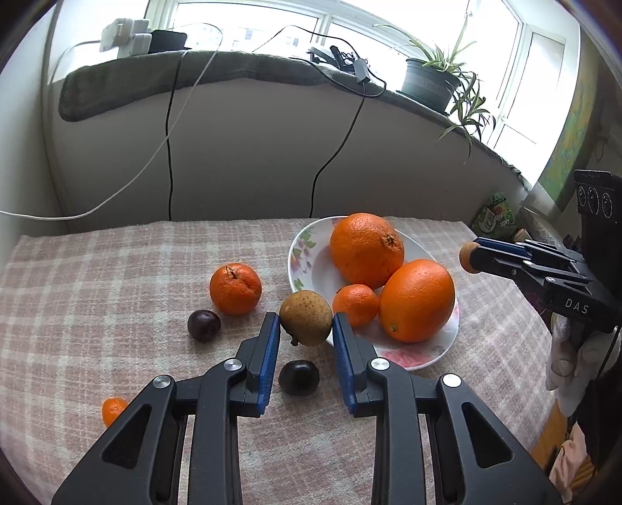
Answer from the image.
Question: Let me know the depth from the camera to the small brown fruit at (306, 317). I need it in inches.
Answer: Approximately 4 inches.

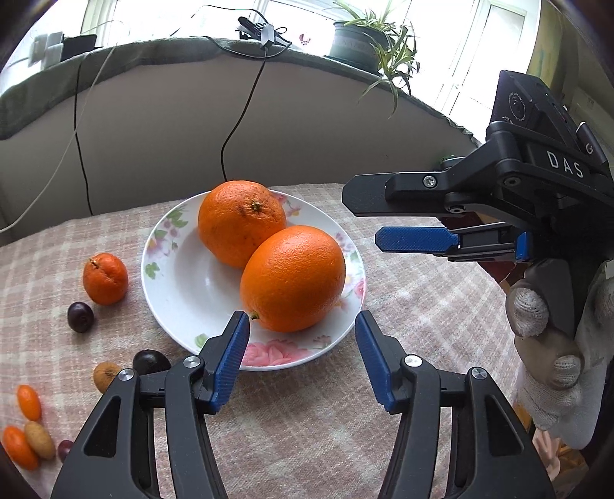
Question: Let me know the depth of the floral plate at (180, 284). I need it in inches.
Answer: Approximately 6 inches.

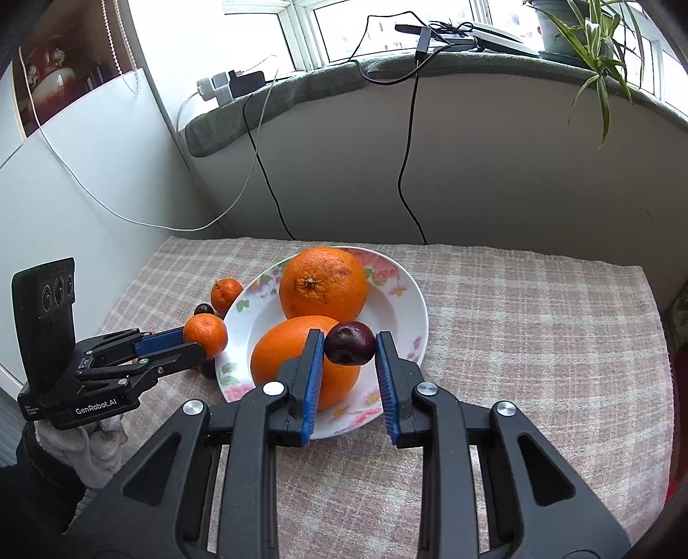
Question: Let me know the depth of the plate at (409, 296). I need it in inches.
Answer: Approximately 8 inches.

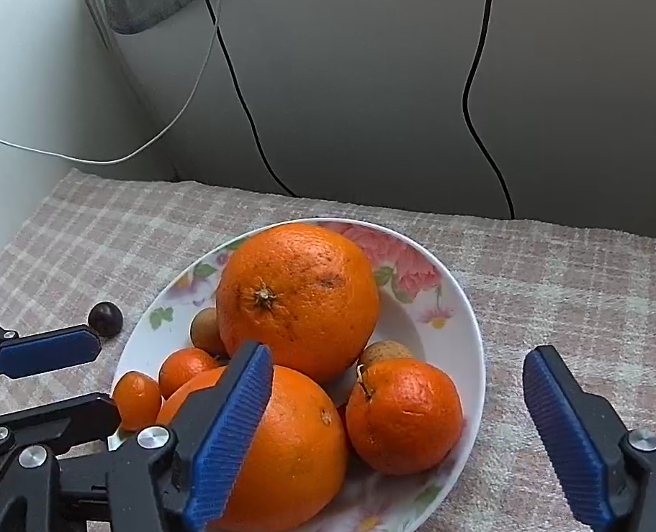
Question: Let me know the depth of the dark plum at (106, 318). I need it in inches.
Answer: Approximately 11 inches.

